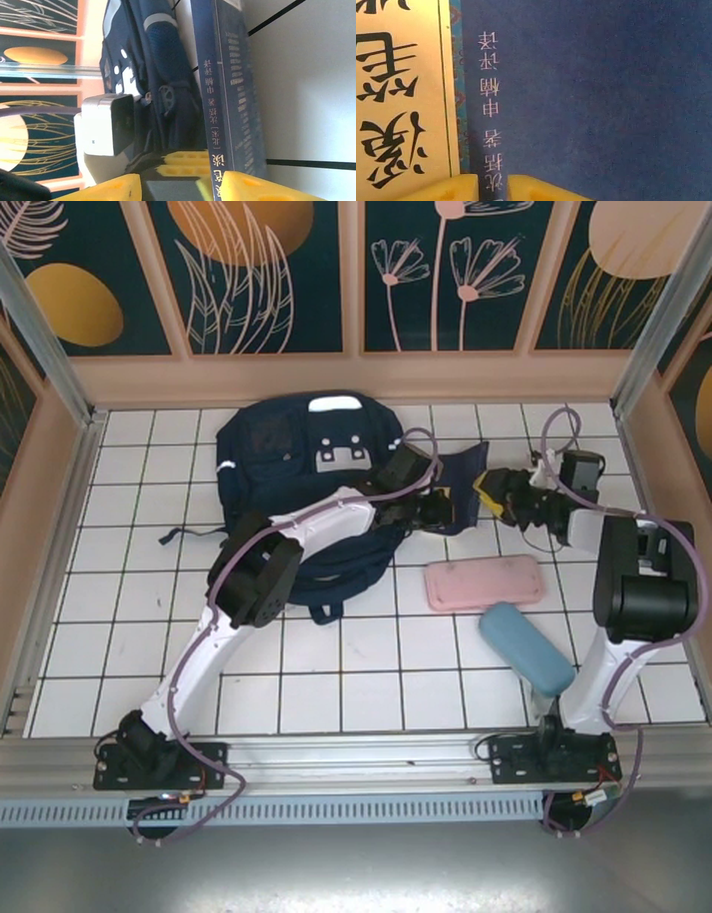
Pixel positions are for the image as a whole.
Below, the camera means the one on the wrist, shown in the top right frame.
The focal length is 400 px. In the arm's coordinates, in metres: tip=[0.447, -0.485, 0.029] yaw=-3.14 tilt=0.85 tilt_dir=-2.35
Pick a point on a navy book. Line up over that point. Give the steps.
Navy book: at (589, 6)
Where the gripper would land: (493, 192)
Error right in the picture ≈ 0.015 m
Error up in the picture ≈ 0.044 m
Picture right, in the arm's axes = (cos(yaw), sin(yaw)) = (cos(-3.14), sin(-3.14)) = (-1.000, -0.002)
Picture up, in the arm's axes = (-sin(yaw), cos(yaw)) = (0.002, -1.000)
Move = error right × picture right + error up × picture up = 0.015 × (-1.000, -0.002) + 0.044 × (0.002, -1.000) = (-0.015, -0.044) m
Goal = tip + move = (0.447, -0.485) + (-0.015, -0.044) = (0.432, -0.529) m
Length of the move = √((-0.015)² + (-0.044)²) = 0.046 m
Lined up to begin with (within 0.02 m)? 0.046 ≥ 0.02, so no
